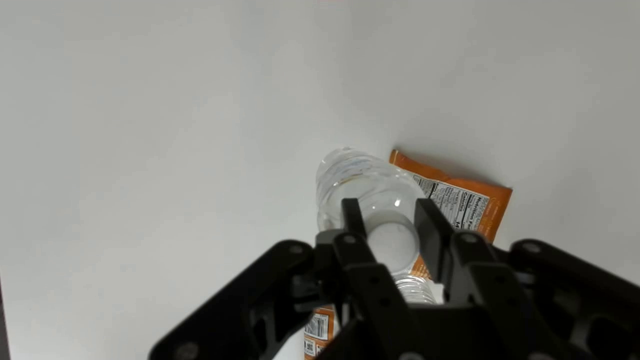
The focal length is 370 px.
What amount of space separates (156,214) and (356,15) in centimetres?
34.2

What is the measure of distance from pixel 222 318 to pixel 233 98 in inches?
14.80

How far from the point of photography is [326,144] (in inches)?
17.23

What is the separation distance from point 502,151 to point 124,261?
496 mm

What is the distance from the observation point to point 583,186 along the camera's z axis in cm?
43.1

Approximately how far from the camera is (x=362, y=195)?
18.4cm

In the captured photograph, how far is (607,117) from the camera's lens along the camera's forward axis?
0.414 metres

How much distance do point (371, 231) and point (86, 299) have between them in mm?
505

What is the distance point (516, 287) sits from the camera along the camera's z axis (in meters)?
0.093

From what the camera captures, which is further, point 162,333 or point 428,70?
point 162,333

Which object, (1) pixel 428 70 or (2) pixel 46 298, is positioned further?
(2) pixel 46 298

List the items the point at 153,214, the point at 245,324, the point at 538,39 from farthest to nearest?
the point at 153,214
the point at 538,39
the point at 245,324

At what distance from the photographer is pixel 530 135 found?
16.67 inches

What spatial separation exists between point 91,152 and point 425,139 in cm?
40.7

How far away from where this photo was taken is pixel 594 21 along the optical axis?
395 millimetres

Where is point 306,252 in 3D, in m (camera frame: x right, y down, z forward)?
(-0.005, 0.022, 0.118)

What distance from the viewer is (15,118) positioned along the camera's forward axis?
44.9cm

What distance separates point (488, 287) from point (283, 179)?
0.368 metres

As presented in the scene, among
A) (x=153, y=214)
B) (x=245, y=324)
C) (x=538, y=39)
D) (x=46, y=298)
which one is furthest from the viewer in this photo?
(x=46, y=298)

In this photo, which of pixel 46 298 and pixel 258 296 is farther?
pixel 46 298

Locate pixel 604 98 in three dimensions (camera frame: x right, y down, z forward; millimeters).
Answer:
(314, -94, 410)

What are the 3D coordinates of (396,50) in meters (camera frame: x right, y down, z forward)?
(0.083, -0.149, 0.412)

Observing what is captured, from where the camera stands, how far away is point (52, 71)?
43.4 centimetres
